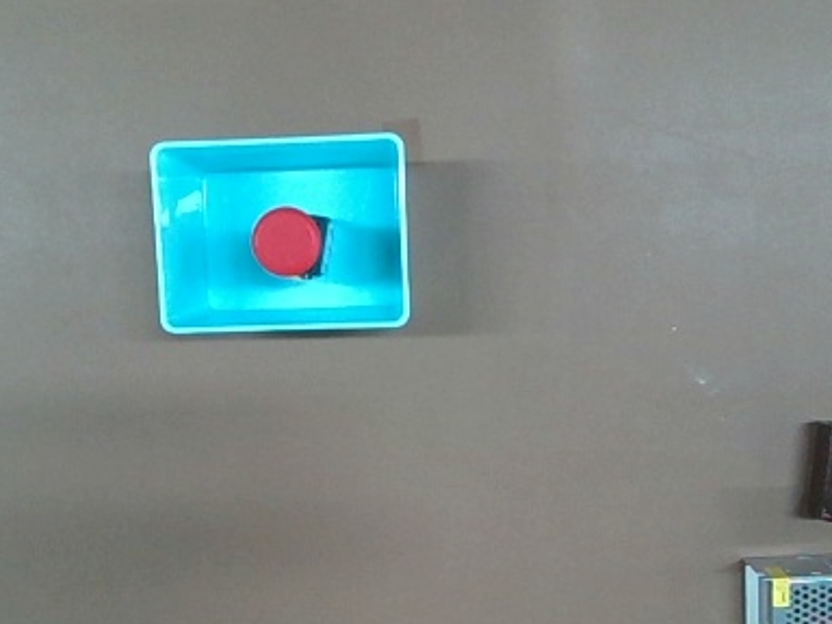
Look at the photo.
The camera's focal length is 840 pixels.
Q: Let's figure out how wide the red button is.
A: ~4.1 centimetres
